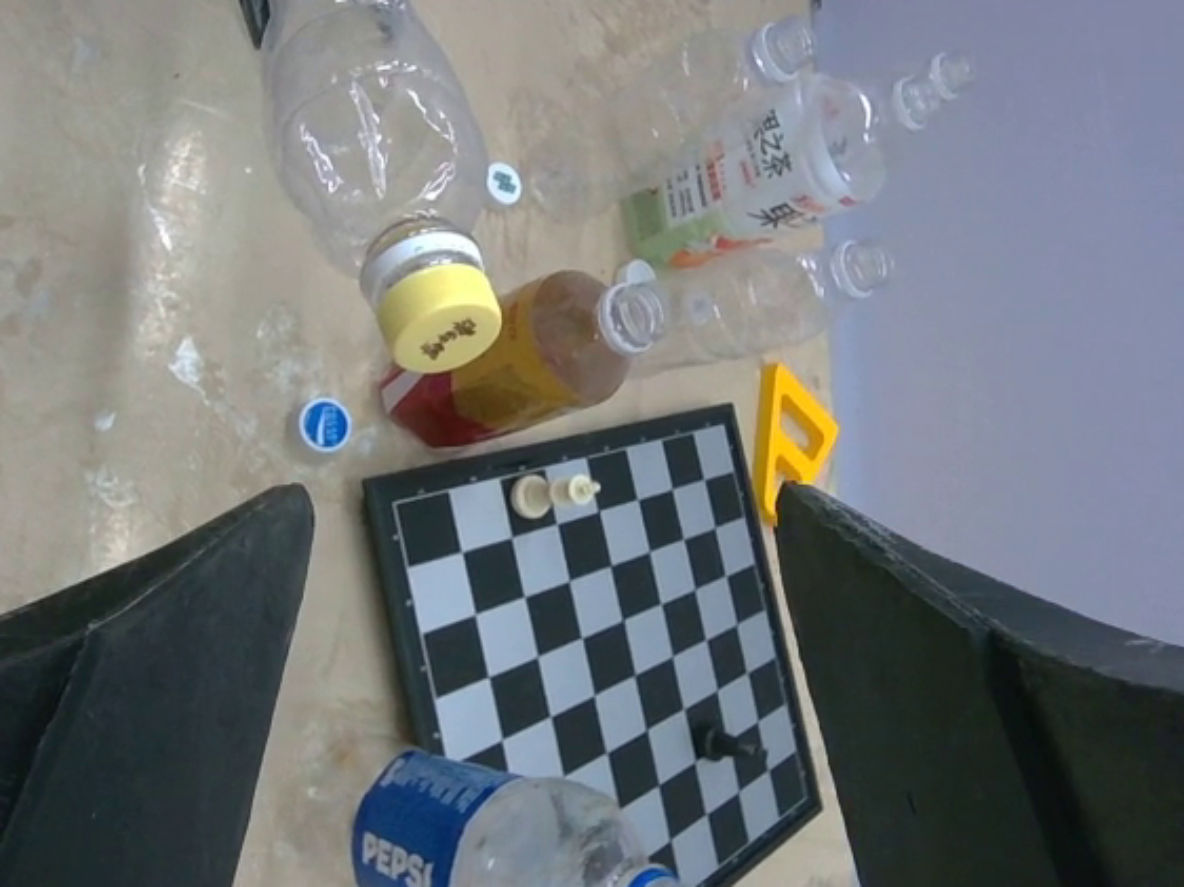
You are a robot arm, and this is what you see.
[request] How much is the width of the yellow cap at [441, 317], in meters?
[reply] 0.029 m
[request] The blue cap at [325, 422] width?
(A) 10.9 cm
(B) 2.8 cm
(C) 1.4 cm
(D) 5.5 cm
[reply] B
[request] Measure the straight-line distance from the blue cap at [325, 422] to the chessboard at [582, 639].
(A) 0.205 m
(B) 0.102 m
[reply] A
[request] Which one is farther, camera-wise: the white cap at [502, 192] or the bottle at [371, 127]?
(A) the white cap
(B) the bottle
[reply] A
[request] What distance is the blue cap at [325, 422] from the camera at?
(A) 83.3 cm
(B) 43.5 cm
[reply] B
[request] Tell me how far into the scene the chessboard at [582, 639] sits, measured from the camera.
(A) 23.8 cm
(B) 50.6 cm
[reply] B
